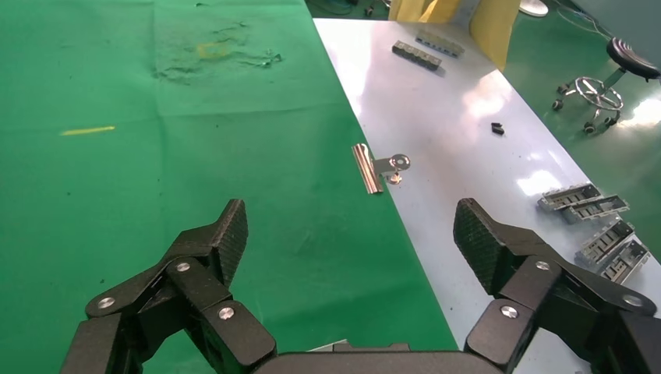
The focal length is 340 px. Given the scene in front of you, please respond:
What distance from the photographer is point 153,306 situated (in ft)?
0.305

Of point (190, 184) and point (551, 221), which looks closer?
point (190, 184)

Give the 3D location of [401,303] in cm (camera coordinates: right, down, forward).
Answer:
(6.5, 10.7, 32.1)

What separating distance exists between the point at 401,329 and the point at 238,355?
0.266 m

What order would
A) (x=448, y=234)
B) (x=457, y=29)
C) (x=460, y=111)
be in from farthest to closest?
(x=457, y=29) > (x=460, y=111) > (x=448, y=234)

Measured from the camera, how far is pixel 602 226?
1.796ft

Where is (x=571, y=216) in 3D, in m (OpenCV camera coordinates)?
(0.377, 0.041, 0.531)

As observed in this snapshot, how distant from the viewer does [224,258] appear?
12.2 cm

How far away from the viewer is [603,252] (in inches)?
18.63

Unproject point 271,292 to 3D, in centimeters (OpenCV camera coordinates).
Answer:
(-5.5, 9.2, 30.7)

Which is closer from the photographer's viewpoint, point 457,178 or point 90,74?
point 90,74

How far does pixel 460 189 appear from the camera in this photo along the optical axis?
0.542 meters

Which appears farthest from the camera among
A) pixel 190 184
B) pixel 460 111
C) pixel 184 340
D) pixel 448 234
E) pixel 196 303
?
pixel 460 111

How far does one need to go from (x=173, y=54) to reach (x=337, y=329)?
0.434 meters

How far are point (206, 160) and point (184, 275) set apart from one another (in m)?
0.311

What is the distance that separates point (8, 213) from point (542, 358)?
0.564m

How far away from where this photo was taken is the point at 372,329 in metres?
0.302

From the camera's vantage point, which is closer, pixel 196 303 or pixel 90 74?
pixel 196 303

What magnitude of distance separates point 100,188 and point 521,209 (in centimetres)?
57.7

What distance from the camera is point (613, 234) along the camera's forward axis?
489 mm

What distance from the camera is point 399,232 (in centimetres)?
36.8

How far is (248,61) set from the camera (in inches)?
19.75

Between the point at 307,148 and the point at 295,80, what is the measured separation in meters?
0.134
